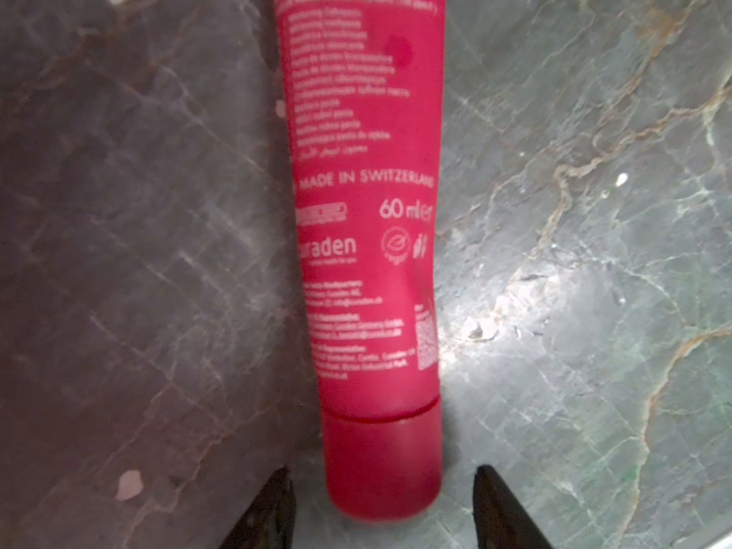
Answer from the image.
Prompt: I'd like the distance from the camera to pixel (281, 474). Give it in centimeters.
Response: It's 9.1 centimeters away.

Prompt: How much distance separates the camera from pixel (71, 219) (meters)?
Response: 0.092 meters from the camera.

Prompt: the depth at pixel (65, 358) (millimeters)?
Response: Estimated at 95 millimeters.

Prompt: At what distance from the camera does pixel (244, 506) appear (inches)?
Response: Roughly 4.1 inches from the viewpoint.

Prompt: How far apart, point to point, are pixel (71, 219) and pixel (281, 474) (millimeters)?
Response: 78 millimeters

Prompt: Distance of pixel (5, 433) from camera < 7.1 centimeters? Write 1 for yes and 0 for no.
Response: 0

